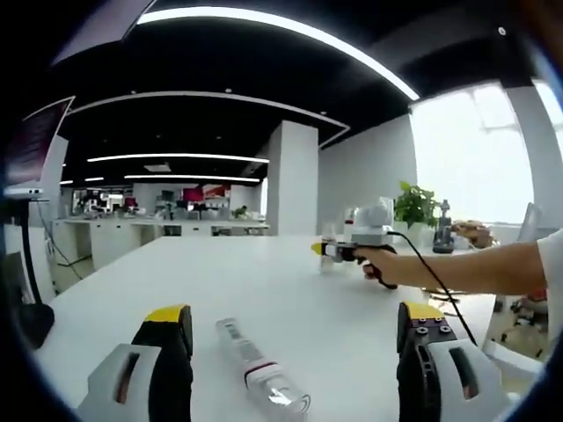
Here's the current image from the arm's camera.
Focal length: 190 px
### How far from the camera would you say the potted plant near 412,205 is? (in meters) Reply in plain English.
The camera sees the potted plant near 412,205 at a depth of 0.857 meters.

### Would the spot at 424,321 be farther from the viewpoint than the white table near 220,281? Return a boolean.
False

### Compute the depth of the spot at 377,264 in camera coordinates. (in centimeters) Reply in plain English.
The estimated depth of the spot at 377,264 from the camera is 30.4 centimeters.

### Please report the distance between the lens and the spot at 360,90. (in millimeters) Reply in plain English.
The distance from the camera to the spot at 360,90 is 2000 millimeters.

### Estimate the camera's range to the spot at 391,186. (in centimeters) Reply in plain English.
The depth of the spot at 391,186 is 243.1 centimeters.

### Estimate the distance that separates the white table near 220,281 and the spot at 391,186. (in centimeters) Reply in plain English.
The direct distance between the white table near 220,281 and the spot at 391,186 works out to 272.7 centimeters.

